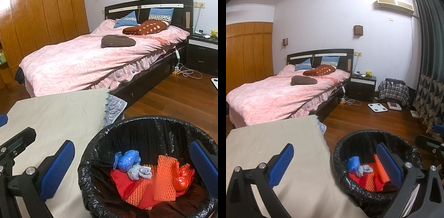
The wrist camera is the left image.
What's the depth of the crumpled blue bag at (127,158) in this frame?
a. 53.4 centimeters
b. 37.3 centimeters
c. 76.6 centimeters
b.
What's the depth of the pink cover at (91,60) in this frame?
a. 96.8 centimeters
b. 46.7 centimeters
a.
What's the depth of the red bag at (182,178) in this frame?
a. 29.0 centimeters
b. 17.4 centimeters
a.
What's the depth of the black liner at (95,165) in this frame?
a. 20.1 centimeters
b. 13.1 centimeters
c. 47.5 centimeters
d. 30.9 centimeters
d.
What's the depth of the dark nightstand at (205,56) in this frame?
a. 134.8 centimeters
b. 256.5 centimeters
a.
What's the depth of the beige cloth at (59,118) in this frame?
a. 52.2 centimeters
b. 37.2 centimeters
a.
